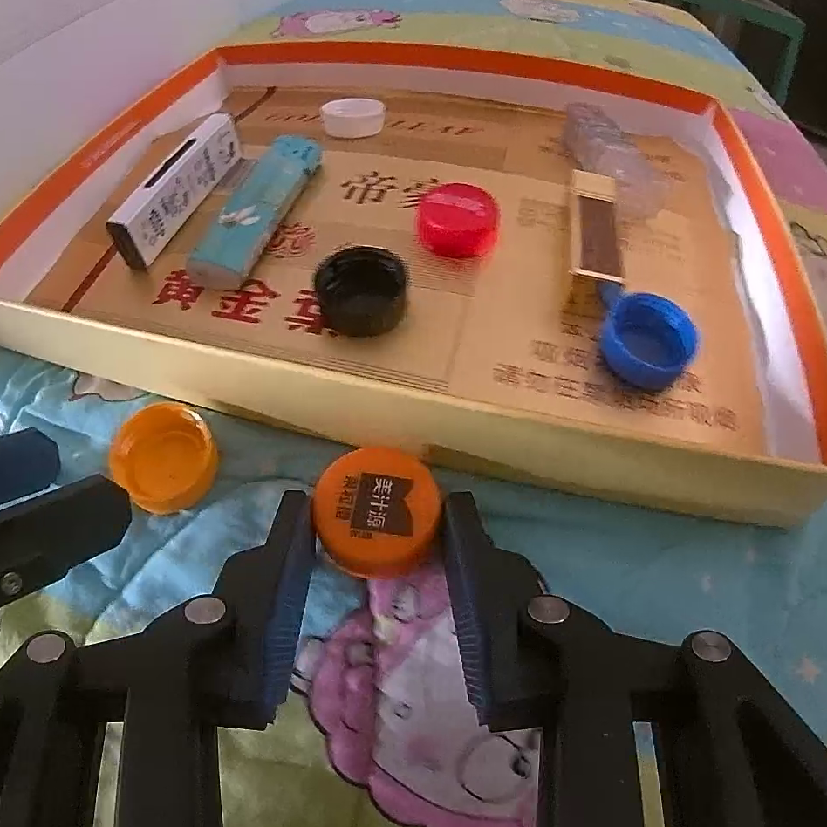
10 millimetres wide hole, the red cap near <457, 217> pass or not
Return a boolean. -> False
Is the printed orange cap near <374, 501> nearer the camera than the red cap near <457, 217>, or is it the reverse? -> The printed orange cap
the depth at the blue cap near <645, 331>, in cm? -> 15.9 centimetres
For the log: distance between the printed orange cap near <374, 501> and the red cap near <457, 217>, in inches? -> 4.2 inches
